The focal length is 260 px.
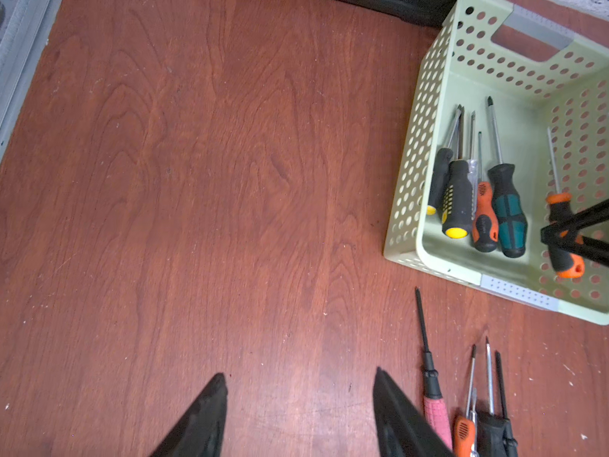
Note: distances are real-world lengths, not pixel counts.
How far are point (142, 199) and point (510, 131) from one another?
48.5 centimetres

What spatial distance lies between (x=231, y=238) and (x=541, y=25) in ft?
1.36

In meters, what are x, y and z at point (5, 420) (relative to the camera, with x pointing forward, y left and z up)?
(0.220, 0.262, -0.157)

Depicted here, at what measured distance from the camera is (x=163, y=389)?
24.3 centimetres

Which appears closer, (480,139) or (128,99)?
(128,99)

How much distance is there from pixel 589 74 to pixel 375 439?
19.14 inches

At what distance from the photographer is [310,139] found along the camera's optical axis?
0.32m

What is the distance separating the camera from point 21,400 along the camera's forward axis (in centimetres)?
22.4

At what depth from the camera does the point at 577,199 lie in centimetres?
30.6

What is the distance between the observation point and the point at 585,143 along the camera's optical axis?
315mm

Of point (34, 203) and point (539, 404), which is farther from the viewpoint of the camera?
point (539, 404)

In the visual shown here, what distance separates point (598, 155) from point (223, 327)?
1.508 feet

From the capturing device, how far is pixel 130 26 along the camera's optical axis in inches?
12.05

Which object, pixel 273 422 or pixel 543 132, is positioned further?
pixel 543 132

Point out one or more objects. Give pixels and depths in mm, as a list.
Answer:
- handle (566, 259): 256 mm

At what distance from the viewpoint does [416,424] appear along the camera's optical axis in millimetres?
67

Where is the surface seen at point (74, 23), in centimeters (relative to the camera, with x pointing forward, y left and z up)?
(29.6, 26.5, 22.1)

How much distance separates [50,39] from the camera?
0.949 feet
